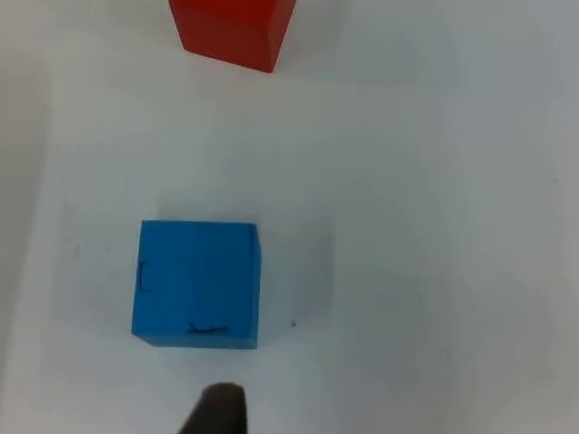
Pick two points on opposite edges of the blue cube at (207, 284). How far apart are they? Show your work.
Real size ≈ 5.1 cm
Endpoints: (135, 282), (258, 286)
Size in pixels = √((258 - 135)² + (286 - 282)²) = 123 px
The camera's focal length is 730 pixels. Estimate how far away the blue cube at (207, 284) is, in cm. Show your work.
Depth = focal length · real size / size in pixels = 730 · 5.1 / 123 = 30.3 cm
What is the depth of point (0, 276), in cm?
36.0
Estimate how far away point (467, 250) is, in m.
0.356
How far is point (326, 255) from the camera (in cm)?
35.8
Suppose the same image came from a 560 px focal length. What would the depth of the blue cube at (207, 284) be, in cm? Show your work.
Depth = focal length · real size / size in pixels = 560 · 5.1 / 123 = 23.2 cm
